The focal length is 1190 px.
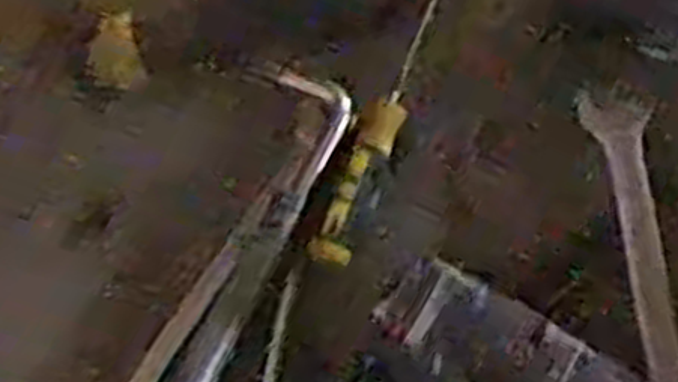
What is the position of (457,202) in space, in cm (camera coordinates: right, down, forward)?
(7.3, 0.7, 73.3)

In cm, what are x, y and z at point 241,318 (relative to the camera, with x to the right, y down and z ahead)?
(-5.7, 7.5, 71.8)

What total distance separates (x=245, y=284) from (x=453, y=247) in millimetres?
127

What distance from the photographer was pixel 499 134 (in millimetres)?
739

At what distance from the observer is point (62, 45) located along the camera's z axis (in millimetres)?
772

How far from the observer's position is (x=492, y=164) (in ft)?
2.42

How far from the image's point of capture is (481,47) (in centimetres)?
74.6

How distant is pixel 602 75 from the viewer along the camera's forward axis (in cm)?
73.5

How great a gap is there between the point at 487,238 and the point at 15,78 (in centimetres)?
30.8

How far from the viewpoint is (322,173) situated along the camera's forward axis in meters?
0.74

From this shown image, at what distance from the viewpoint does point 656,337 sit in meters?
0.70

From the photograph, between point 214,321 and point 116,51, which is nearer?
point 214,321

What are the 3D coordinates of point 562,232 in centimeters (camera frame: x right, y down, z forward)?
(13.7, 2.6, 72.3)

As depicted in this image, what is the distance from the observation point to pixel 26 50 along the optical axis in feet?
2.48

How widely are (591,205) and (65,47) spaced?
13.63 inches

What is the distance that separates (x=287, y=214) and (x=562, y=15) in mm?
213

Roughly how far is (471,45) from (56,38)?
0.26 m

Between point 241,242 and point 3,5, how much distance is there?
20.1 centimetres

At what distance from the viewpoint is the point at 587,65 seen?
28.99 inches
